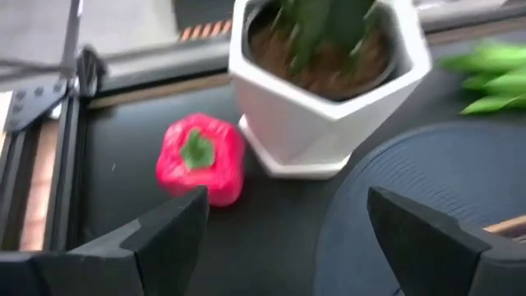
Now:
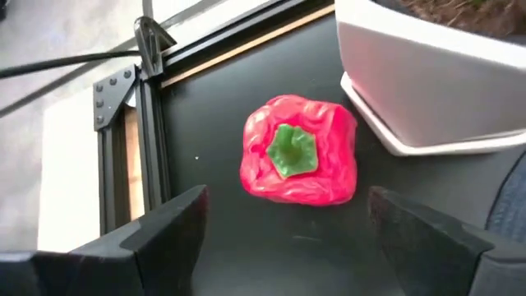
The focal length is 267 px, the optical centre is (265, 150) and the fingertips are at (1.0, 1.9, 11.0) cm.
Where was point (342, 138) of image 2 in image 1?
[231, 147]
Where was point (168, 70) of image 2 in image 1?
[99, 95]
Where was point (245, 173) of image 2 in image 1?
[160, 167]
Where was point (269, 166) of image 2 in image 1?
[179, 161]
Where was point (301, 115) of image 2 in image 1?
[207, 128]
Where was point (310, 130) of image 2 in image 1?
[211, 138]
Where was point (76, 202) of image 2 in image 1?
out of view
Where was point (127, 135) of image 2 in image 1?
[42, 142]
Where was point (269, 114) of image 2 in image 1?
[184, 125]
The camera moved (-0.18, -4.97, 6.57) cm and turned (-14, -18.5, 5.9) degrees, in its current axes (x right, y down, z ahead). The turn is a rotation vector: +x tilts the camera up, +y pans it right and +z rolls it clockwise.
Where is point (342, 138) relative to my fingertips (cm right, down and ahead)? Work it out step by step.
In image 1: (231, 147)
Lens distortion: small
With the camera's turn undone = (231, 147) rotated by (14, 18.5, -5.9) degrees = (315, 78)
Disparity in y = 78 - 138 = -60 px
Pixels from centre = 78 - 150 = -72 px
Depth = (focal length × move down - pixels from centre × move ahead) / disparity = (267 × (-4.97) - (-72) × 6.57) / (-60) = (-1326.99 - (-473.04)) / (-60) = -853.95 / (-60) = 14.2 cm
Right of the camera = (x - centre x) × depth / focal length = (342 - 265) × 14.2 / 267 = 4.1 cm
Down from the camera = (y - centre y) × depth / focal length = (138 - 150) × 14.2 / 267 = -0.6 cm
Offset = (right, down, depth) - fingertips = (4.1, -0.6, 14.2) - (1.0, 1.9, 11.0) = (3.1, -2.5, 3.2) cm
Between the fingers? no
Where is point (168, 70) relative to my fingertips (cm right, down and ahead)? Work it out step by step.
In image 1: (99, 95)
Lens distortion: small
With the camera's turn undone = (99, 95) rotated by (14, 18.5, -5.9) degrees = (187, 47)
Disparity in y = 47 - 70 = -23 px
Pixels from centre = 47 - 150 = -103 px
Depth = (focal length × move down - pixels from centre × move ahead) / disparity = (267 × (-4.97) - (-103) × 6.57) / (-23) = (-1326.99 - (-676.71)) / (-23) = -650.28 / (-23) = 28.3 cm
Right of the camera = (x - centre x) × depth / focal length = (168 - 265) × 28.3 / 267 = -10.3 cm
Down from the camera = (y - centre y) × depth / focal length = (70 - 150) × 28.3 / 267 = -8.5 cm
Offset = (right, down, depth) - fingertips = (-10.3, -8.5, 28.3) - (1.0, 1.9, 11.0) = (-11.3, -10.4, 17.3) cm
Between the fingers? no
